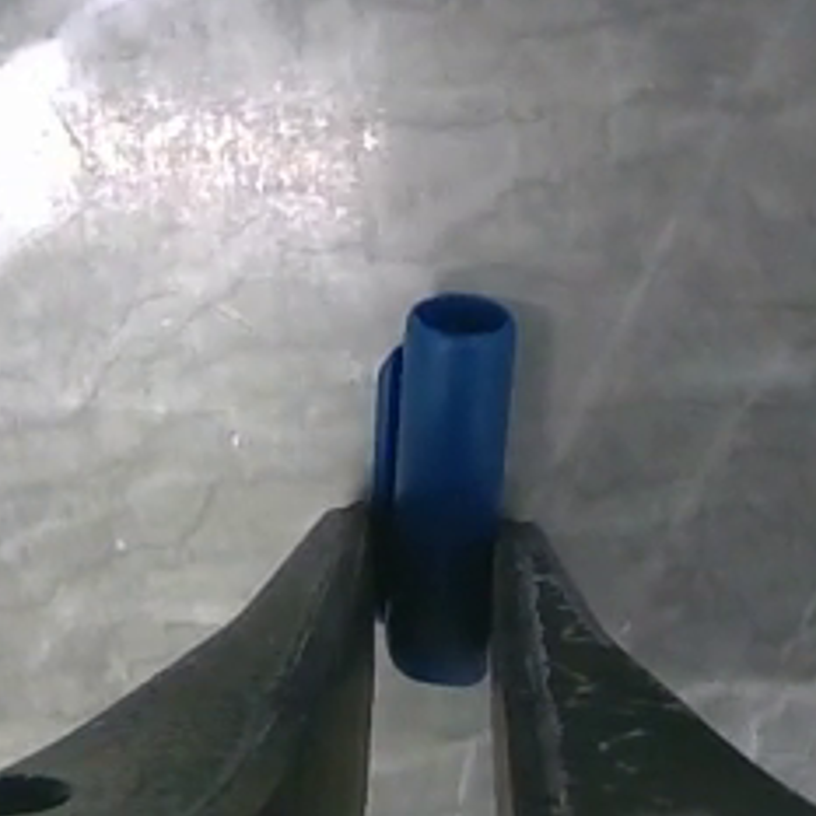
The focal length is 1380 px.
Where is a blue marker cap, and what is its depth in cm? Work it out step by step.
Location: (443, 439)
Opposite edges: (374, 484), (503, 493)
Size in the image = √((503 - 374)² + (493 - 484)²) = 129 px
Actual size ≈ 1.4 cm
Depth = focal length · actual size / size in the image = 1380 · 1.4 / 129 = 15.0 cm
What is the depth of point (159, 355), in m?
0.146
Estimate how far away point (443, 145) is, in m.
0.133
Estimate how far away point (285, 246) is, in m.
0.139
